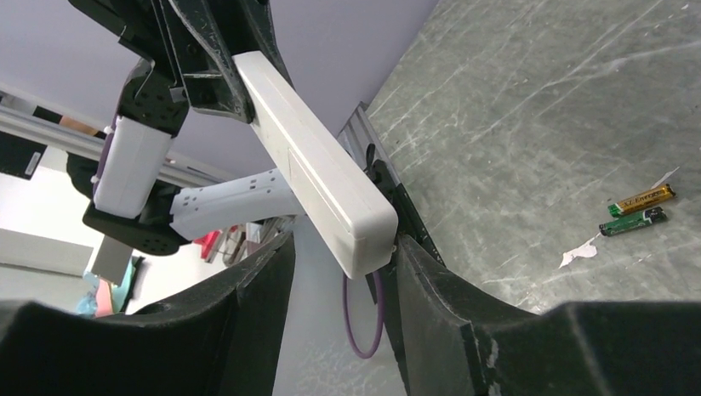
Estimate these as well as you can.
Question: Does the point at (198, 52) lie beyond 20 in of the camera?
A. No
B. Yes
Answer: A

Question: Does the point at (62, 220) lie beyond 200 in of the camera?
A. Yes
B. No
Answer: B

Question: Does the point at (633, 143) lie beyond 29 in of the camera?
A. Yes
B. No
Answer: B

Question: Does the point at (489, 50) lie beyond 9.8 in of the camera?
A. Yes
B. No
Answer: A

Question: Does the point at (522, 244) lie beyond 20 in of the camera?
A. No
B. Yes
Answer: A

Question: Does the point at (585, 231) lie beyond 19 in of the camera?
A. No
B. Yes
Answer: A

